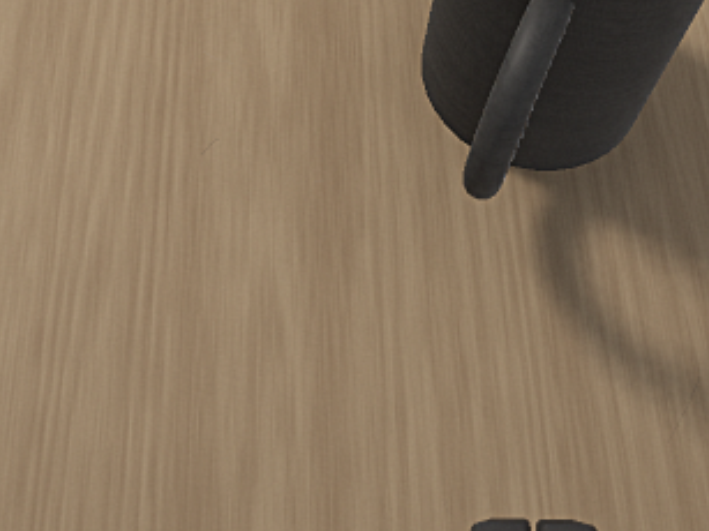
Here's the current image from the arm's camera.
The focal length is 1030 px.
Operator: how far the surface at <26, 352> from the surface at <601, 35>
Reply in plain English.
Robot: Roughly 16.0 cm in a straight line.
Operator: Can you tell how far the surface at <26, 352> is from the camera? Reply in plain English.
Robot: It's roughly 26.4 cm from the lens.
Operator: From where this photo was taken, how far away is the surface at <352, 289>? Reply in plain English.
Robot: Somewhere near 27.7 cm.
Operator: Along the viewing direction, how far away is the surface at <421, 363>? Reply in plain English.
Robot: 26.9 cm or so.
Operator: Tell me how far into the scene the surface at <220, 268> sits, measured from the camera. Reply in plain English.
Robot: It's 27.7 cm away.
